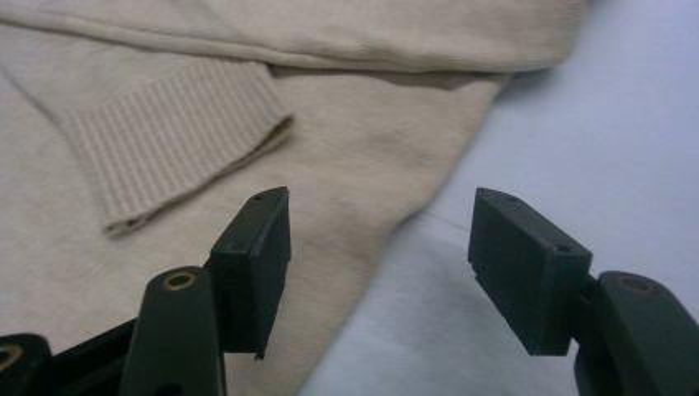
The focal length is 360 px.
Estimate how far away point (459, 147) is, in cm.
13.5
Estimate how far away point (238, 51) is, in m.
0.166
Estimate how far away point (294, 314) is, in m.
0.112
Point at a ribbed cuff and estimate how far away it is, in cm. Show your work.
Position in the image: (180, 129)
Edges: (88, 175), (276, 95)
Span in pixels = √((276 − 88)² + (175 − 95)²) = 204 px
Physical span ≈ 8.1 cm
Distance = focal length × physical span ÷ span in pixels = 360 × 8.1 ÷ 204 = 14.3 cm
